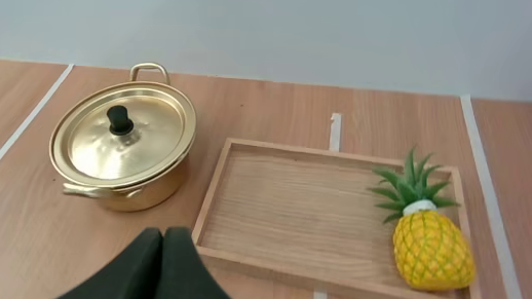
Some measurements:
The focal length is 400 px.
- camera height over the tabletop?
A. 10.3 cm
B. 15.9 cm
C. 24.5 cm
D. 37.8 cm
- D
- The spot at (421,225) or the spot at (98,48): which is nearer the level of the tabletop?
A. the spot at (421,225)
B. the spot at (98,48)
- B
